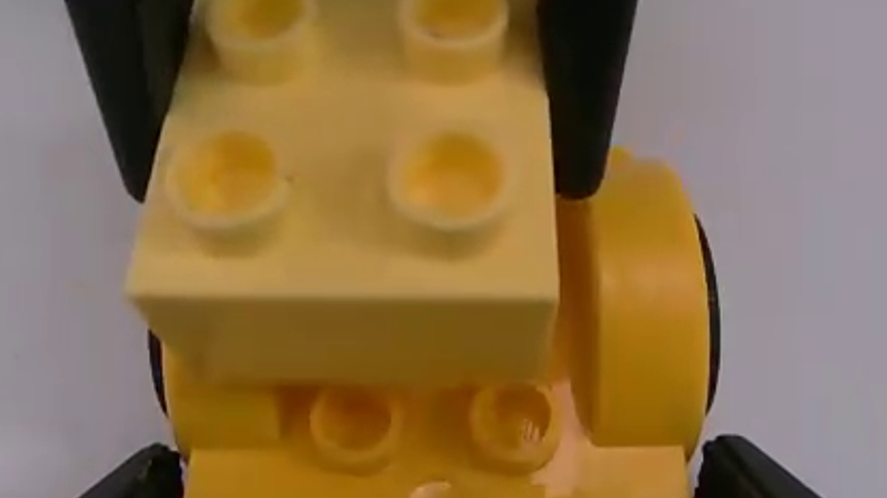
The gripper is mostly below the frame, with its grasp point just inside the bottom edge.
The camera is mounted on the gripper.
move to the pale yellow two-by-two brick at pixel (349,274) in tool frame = 1 cm to the left, 4 cm up, 2 cm back
